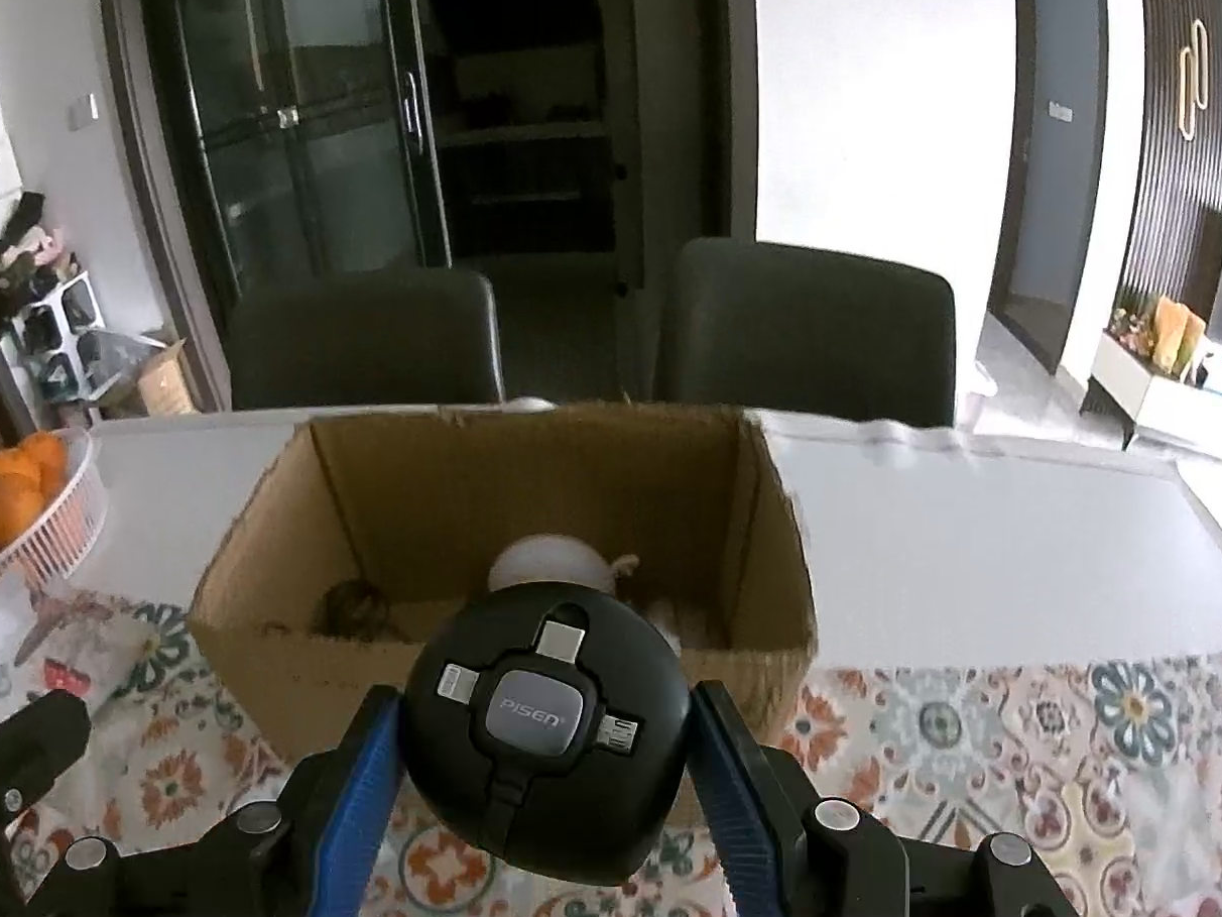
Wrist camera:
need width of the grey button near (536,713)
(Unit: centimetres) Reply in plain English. 1.5 centimetres wide.
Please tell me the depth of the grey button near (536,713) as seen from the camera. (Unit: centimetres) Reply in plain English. Depth: 10.0 centimetres.
